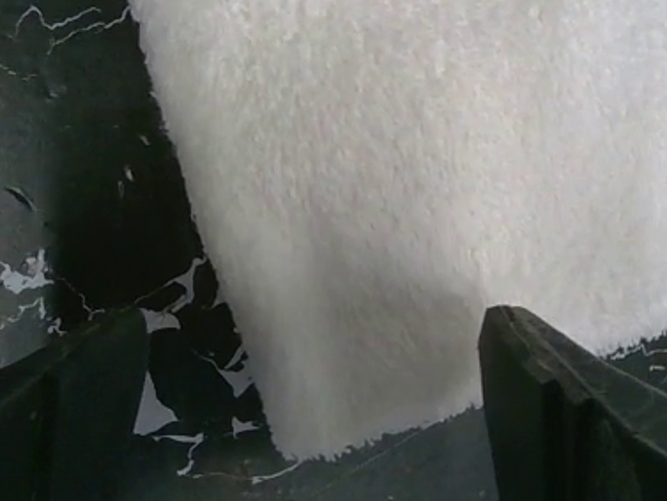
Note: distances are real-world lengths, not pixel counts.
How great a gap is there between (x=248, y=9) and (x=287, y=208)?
0.125 ft

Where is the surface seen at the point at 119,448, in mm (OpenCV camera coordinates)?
(-36, 34, 132)

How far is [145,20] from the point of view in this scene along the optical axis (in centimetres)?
14.4

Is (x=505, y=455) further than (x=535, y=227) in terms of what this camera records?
No

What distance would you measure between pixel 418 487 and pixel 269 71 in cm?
10.5

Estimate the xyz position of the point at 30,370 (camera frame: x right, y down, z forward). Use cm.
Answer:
(-4.1, 1.6, 10.5)

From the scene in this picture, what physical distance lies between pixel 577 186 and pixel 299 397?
7.5cm

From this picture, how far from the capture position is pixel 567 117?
0.162 m

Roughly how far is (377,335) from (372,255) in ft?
0.056

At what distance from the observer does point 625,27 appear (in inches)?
6.46

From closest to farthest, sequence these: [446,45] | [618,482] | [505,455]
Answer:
[618,482], [505,455], [446,45]

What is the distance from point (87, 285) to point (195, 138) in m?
0.041

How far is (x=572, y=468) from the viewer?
0.092m

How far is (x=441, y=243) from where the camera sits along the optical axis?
0.518 feet

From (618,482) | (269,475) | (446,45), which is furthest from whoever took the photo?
(269,475)

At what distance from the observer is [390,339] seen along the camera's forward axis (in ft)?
0.523

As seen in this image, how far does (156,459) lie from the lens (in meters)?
0.170

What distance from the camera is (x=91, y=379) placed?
0.382ft

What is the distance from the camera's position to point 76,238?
0.160m

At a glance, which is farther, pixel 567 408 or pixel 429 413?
pixel 429 413

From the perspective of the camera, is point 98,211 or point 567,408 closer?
point 567,408

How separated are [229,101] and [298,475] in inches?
3.43

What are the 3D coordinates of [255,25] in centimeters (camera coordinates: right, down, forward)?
(-1.5, -4.2, 14.4)
